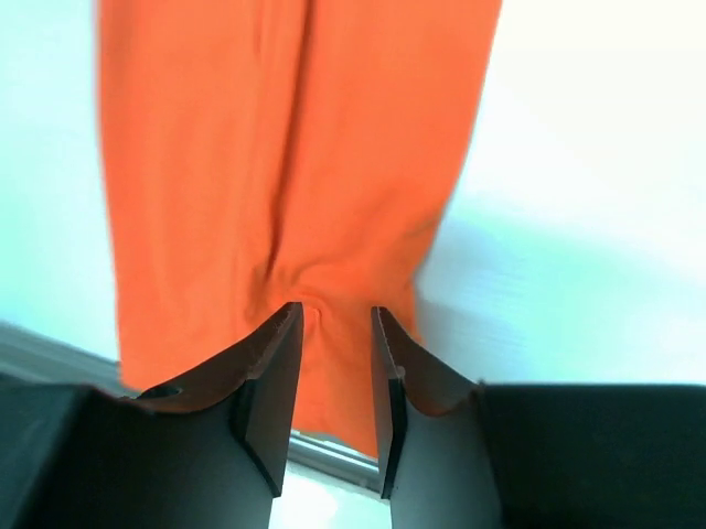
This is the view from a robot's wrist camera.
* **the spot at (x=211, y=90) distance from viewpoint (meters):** 0.214
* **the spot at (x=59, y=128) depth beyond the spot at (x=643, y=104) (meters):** 0.090
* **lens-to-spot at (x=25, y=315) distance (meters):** 0.322
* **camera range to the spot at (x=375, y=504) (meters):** 0.271
